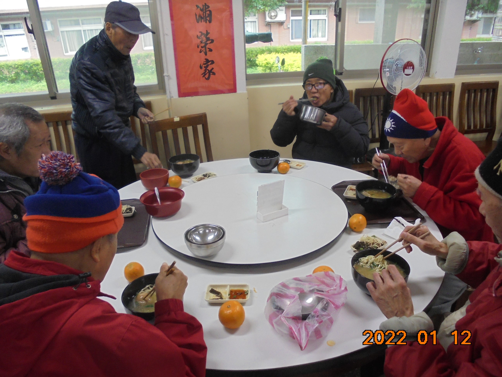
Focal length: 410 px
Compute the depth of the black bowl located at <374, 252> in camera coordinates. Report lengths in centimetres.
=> 121.9 cm
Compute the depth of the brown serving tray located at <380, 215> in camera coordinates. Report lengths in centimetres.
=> 149.6 cm
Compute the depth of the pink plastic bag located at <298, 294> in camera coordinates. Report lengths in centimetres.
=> 105.2 cm
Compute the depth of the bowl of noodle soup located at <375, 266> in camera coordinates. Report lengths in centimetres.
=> 118.6 cm
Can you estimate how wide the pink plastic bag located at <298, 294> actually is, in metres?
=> 0.213 m
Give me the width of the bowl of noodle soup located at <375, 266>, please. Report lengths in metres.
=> 0.161 m
